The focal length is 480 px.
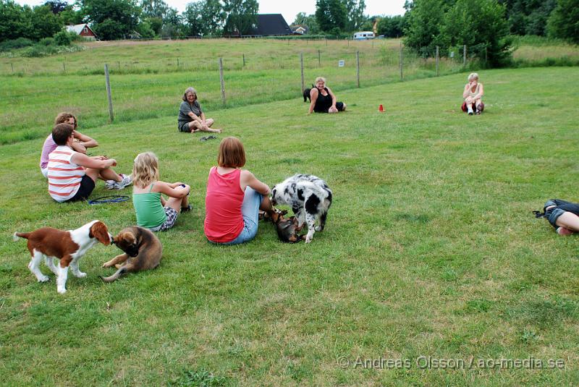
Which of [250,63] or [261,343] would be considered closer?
[261,343]

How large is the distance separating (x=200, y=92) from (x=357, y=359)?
754 inches

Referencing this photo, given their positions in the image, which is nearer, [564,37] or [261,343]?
[261,343]

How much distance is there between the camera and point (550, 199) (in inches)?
245

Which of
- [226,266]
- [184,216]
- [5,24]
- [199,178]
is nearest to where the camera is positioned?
[226,266]

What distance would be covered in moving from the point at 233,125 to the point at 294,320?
10.4 metres

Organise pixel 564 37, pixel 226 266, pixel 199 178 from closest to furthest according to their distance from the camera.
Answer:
pixel 226 266 → pixel 199 178 → pixel 564 37

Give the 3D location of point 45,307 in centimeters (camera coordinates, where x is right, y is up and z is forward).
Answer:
(-203, -95, 399)

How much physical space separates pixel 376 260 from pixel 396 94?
1569 cm

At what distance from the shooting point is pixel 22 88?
75.7 feet

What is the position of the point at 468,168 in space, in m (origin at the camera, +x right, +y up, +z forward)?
(2.96, 0.42, 7.91)

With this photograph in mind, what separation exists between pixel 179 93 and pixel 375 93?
28.0 ft

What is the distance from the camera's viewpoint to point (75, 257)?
4.28 metres

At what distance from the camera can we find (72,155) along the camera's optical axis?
670cm

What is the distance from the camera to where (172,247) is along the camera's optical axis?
5.23 m

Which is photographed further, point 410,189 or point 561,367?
point 410,189

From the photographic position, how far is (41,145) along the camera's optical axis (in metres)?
11.9

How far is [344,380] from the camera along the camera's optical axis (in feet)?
9.82

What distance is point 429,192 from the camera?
6746 mm

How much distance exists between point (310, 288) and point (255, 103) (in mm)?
15140

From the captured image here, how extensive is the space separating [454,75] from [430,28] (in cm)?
1174

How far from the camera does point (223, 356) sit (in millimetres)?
3277

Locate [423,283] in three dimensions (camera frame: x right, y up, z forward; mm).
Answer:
(1173, -790, 4184)
